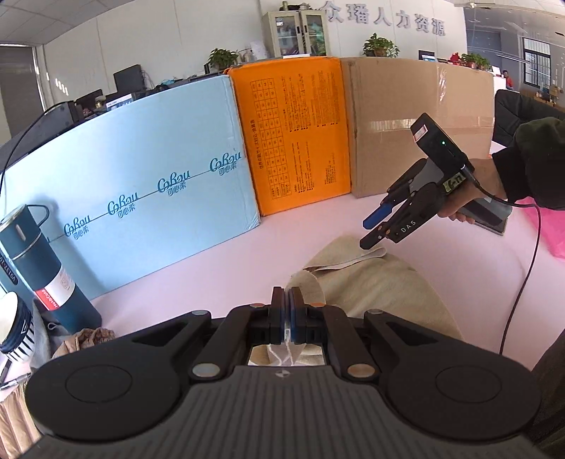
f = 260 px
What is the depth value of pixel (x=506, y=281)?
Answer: 29.1 cm
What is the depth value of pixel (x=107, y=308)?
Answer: 36.3 cm
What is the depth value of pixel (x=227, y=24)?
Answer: 281.7 cm
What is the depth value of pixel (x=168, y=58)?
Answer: 282.2 cm
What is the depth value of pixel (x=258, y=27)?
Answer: 295.5 cm
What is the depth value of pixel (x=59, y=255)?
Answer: 31.4 cm
